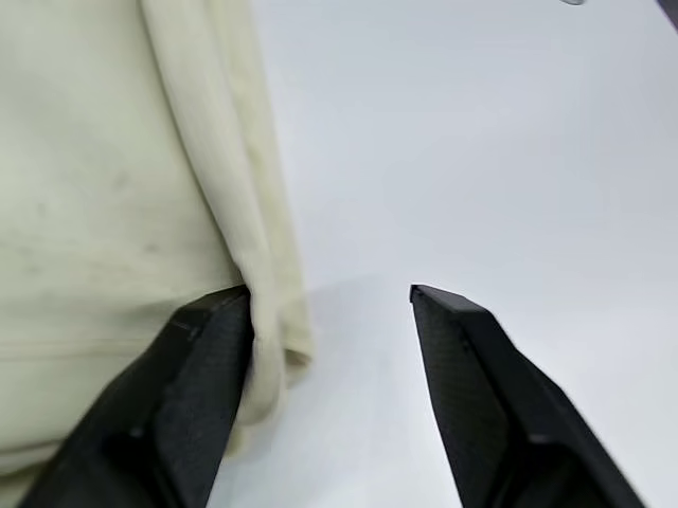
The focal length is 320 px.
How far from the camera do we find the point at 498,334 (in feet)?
0.21

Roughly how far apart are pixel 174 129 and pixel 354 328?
0.273 feet

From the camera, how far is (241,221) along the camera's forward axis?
3.63 inches

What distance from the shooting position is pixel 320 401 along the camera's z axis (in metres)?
0.10

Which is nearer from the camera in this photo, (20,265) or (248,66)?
(20,265)

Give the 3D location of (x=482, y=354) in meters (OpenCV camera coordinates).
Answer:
(0.028, 0.016, 0.062)

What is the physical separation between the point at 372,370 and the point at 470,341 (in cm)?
4.6

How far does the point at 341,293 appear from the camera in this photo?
0.11m

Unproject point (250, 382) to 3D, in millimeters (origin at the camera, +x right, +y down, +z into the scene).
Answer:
(-23, 29, 86)

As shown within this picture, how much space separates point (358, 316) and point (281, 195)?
0.05 m

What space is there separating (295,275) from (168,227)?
0.04 m

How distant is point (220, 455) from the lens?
2.84 inches

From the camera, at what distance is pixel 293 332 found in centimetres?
9.2

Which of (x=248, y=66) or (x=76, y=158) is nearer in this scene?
(x=76, y=158)

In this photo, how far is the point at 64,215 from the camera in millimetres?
86

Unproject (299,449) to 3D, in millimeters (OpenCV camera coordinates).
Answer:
(-11, 52, 94)

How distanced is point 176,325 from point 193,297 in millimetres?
25

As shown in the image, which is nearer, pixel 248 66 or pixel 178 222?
pixel 178 222

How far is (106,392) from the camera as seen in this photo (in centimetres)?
5.6

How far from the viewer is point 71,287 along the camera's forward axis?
80 mm

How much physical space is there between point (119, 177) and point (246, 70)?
2.36 inches
